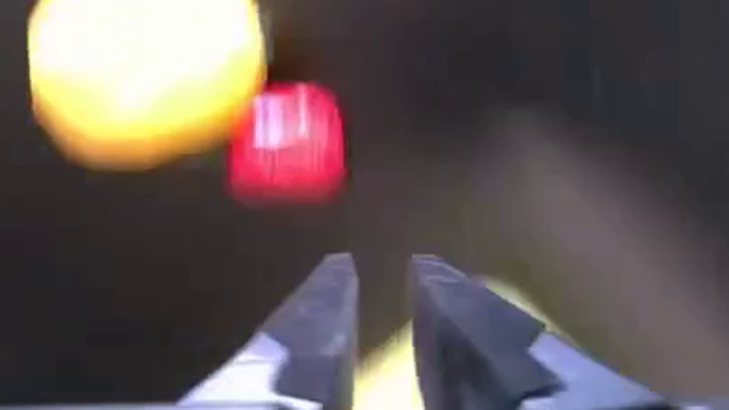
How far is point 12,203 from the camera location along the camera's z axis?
225mm

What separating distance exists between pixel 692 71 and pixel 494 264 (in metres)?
0.084

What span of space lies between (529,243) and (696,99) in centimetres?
6.6

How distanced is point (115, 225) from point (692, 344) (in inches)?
8.09

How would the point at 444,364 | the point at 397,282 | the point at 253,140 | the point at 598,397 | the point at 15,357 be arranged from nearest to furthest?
the point at 598,397 → the point at 444,364 → the point at 253,140 → the point at 397,282 → the point at 15,357

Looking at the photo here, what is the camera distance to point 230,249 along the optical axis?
0.716 feet

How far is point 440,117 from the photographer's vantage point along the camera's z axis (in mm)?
193

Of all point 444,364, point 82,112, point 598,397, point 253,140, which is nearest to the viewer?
point 598,397

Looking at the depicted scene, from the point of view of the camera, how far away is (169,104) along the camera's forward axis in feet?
0.543

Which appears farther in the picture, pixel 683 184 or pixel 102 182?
pixel 102 182

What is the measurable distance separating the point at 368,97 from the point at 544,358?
13.7cm

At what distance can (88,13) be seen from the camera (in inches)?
6.08

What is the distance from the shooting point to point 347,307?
83 mm

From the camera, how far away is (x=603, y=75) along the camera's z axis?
18.3 cm

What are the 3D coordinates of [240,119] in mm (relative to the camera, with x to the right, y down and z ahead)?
(-38, -26, 179)

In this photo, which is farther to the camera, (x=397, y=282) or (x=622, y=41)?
(x=397, y=282)

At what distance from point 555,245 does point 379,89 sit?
3.03 inches

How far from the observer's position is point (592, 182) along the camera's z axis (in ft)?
0.634

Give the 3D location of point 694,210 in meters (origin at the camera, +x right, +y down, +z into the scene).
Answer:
(0.102, 0.002, 0.192)

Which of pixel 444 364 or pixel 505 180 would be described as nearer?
pixel 444 364

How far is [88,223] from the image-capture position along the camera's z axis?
22.3 cm

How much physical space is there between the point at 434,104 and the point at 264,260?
8.2cm

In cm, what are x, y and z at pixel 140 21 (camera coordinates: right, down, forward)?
(-6.0, -4.9, 15.5)
